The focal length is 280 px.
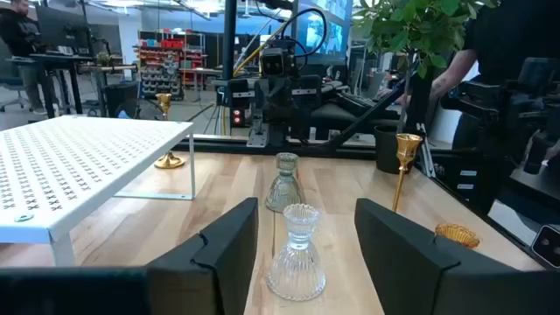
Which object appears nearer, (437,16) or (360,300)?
(360,300)

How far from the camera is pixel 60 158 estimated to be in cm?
29.5

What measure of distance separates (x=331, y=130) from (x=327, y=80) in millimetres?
430

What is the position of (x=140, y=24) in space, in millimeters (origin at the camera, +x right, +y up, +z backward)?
(-1880, 1786, -3713)

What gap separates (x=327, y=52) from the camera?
4.368ft

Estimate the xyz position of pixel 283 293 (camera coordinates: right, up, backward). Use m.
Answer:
(0.002, -0.155, -0.328)

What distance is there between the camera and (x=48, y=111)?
11.459 ft

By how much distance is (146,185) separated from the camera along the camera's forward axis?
0.568 m

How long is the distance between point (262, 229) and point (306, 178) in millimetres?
238

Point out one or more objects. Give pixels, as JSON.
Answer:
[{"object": "clear glass holder", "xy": [297, 254]}]

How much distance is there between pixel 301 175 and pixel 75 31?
4043 millimetres

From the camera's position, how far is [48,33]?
321.9 cm

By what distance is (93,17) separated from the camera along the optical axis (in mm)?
3581

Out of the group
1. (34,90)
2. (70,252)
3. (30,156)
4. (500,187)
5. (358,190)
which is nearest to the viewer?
(70,252)

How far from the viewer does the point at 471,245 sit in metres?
0.286

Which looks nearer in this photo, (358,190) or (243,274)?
(243,274)

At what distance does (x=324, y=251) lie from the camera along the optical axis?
0.408 meters

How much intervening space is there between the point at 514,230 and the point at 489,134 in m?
0.414
